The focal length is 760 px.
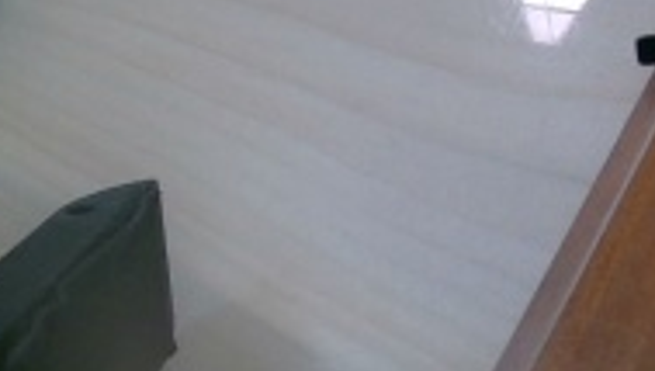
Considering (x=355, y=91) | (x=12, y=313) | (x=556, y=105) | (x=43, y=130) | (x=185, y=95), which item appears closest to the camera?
(x=12, y=313)

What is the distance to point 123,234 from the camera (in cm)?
8.7

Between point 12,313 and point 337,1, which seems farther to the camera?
point 337,1

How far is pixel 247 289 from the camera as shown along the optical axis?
0.497 feet

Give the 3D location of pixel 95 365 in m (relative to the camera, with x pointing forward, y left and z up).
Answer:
(0.079, 0.023, -0.018)

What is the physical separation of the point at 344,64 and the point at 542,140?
0.162 ft

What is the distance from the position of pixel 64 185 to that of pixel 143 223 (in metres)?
0.110

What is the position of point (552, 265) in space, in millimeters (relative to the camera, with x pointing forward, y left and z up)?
(110, -34, -12)

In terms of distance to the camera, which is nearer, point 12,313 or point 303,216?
point 12,313

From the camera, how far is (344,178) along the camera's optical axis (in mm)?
150

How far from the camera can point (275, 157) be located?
6.36 inches

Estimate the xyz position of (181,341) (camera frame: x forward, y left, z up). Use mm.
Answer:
(154, 29, -31)

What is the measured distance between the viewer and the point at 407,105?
0.489 feet

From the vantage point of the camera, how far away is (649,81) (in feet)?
0.391

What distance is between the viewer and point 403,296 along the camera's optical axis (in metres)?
0.133

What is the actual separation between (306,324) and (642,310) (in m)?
0.080

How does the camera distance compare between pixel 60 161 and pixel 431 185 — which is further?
pixel 60 161

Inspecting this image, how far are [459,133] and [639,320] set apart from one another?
0.247 feet

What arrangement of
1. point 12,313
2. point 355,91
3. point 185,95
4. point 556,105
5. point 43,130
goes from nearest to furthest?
point 12,313
point 556,105
point 355,91
point 185,95
point 43,130

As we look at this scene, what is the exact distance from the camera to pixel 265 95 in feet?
0.558

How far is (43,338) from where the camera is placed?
0.071 metres

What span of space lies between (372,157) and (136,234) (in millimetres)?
68
